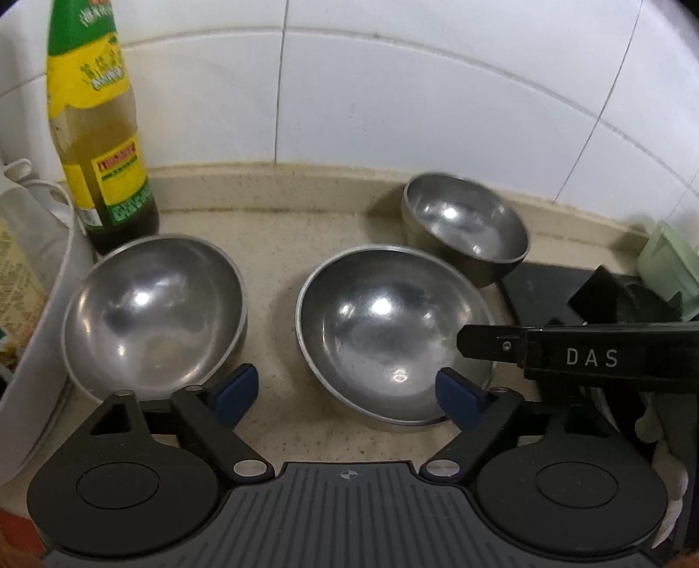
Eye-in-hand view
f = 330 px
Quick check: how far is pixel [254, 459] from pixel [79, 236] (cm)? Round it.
Roughly 24 cm
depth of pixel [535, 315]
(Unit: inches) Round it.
Roughly 10 in
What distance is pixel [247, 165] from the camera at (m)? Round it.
Roughly 0.27 m
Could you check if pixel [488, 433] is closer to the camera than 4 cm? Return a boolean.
False
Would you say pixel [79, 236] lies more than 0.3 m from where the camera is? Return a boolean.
False
